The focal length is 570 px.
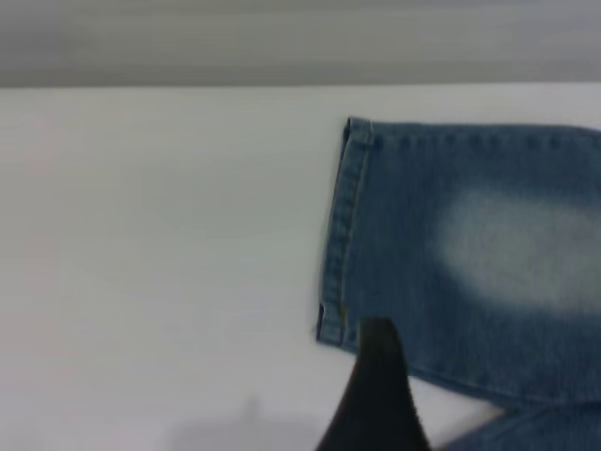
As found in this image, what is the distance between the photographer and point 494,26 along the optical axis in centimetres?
53.4

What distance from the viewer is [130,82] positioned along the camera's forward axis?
57.7cm

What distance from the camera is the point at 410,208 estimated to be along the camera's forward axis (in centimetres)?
45.9

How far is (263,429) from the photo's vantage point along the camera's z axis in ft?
1.264

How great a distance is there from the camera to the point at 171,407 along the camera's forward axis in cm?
39.0

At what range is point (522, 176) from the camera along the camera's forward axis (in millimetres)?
473

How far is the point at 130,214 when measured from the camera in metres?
0.450

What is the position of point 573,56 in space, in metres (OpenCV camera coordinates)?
(0.264, -0.174, 0.576)

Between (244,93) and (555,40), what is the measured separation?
302 millimetres

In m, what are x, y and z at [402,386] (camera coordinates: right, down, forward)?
(0.016, 0.026, 0.098)

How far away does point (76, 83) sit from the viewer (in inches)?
22.61

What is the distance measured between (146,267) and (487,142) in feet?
0.971

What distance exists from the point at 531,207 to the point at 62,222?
0.367 meters

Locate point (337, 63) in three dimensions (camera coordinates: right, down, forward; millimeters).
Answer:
(30, -166, 567)

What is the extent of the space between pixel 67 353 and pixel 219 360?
0.105 meters

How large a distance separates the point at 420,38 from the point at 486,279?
24.5cm

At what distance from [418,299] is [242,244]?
0.456 feet

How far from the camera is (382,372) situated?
10.1 centimetres

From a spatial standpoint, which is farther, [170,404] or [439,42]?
[439,42]
